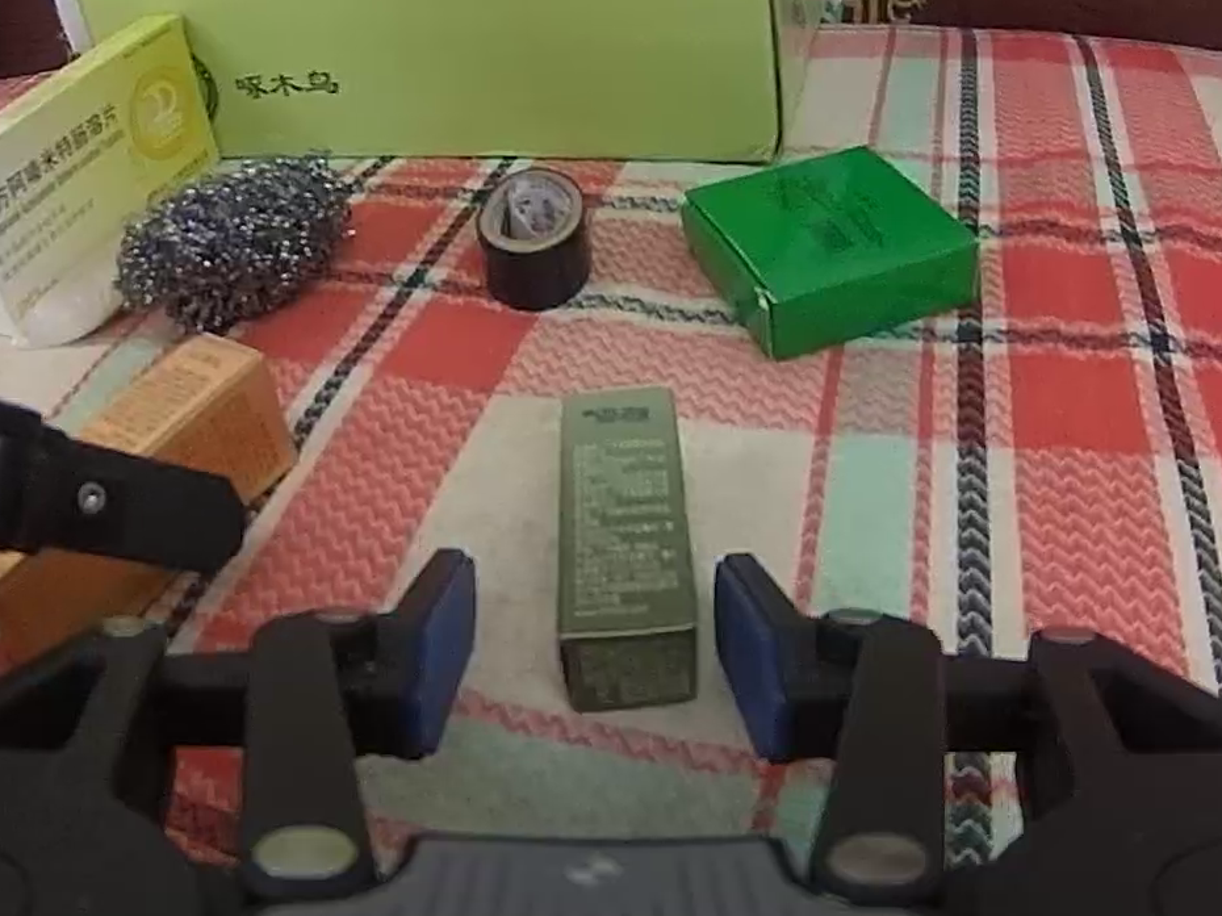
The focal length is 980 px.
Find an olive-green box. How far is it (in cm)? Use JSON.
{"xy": [624, 548], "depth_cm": 14.7}
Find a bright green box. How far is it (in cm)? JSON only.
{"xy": [832, 246], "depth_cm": 24.2}
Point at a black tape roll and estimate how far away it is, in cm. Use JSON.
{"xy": [536, 239], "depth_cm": 26.1}
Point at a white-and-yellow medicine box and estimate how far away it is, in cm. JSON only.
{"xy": [63, 167], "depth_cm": 29.7}
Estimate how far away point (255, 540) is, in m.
0.20
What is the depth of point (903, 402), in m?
0.22
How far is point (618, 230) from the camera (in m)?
0.29
